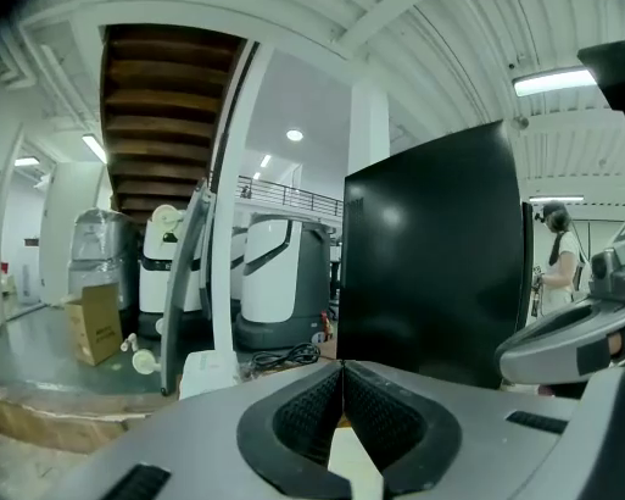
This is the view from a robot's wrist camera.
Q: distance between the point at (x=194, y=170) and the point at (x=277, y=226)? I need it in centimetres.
approximately 208cm

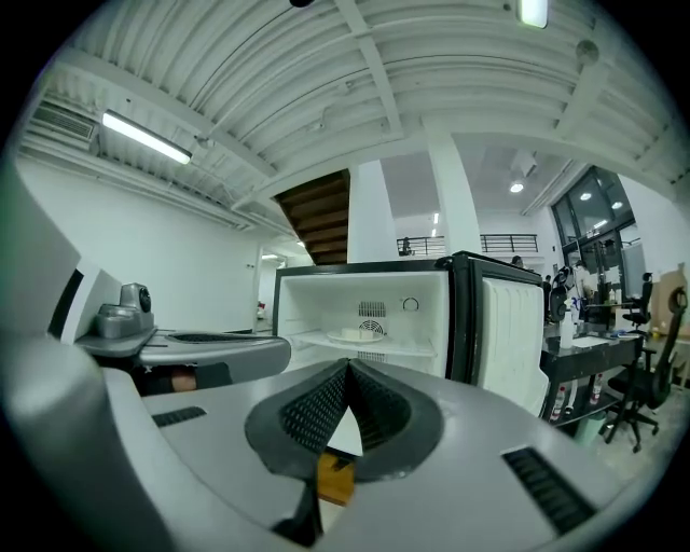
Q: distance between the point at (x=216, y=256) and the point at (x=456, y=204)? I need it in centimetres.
approximately 500cm

